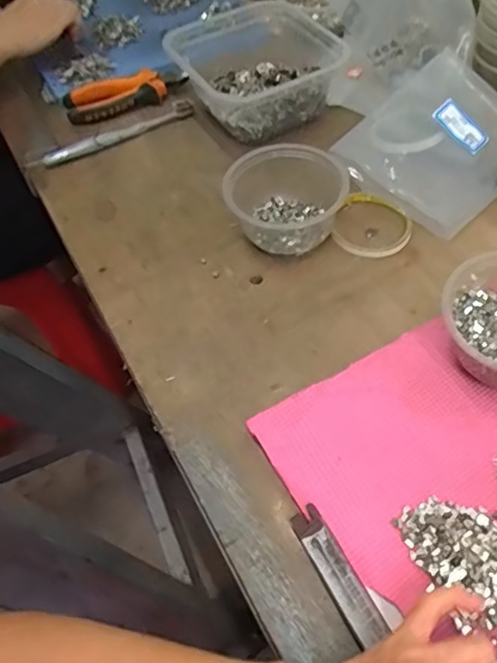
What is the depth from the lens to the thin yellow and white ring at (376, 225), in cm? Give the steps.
Edge pixels: (336, 216), (409, 240)
Actual size parallel to the image plane ~ 7.8 cm
Size in pixels = sqrt((409 - 336)**2 + (240 - 216)**2) = 77 px
Focal length ~ 580 px
Depth = focal length * actual size / size in pixels = 580 * 7.8 / 77 = 58.8 cm
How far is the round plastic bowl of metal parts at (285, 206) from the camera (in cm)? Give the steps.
Edge pixels: (221, 191), (349, 191)
Actual size parallel to the image plane ~ 12.6 cm
Size in pixels = 349 - 221 = 128 px
Depth = focal length * actual size / size in pixels = 580 * 12.6 / 128 = 57.1 cm
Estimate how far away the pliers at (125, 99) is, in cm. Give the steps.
Edge pixels: (67, 110), (187, 76)
Actual size parallel to the image plane ~ 15.3 cm
Size in pixels = sqrt((187 - 67)**2 + (110 - 76)**2) = 125 px
Depth = focal length * actual size / size in pixels = 580 * 15.3 / 125 = 71.0 cm
